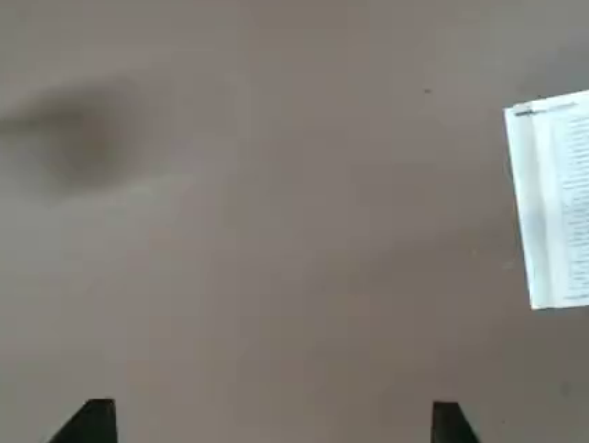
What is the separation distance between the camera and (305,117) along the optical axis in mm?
604

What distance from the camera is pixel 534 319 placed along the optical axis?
62.8 cm

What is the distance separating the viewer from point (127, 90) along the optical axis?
0.601m

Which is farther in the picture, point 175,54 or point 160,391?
point 160,391

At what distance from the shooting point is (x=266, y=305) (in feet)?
2.055

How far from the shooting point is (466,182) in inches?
24.10

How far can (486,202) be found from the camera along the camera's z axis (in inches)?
24.19

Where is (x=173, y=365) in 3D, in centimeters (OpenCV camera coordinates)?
(-14.4, 17.1, 63.4)

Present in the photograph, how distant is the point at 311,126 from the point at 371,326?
24.3 cm

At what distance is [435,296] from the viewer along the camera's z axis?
62.5 cm

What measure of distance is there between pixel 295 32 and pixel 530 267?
38.0 cm

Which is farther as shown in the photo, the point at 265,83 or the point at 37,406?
the point at 37,406

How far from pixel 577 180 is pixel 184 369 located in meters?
0.497

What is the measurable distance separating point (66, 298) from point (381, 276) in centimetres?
36.8

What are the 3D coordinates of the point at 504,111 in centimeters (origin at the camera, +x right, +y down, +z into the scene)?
(23.8, -12.5, 60.4)

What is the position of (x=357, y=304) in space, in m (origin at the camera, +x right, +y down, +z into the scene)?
(0.075, 0.097, 0.626)

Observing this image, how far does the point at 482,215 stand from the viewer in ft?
2.020

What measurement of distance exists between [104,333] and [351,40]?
0.440m

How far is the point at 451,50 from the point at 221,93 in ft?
0.857

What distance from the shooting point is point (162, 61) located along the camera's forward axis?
1.962 feet
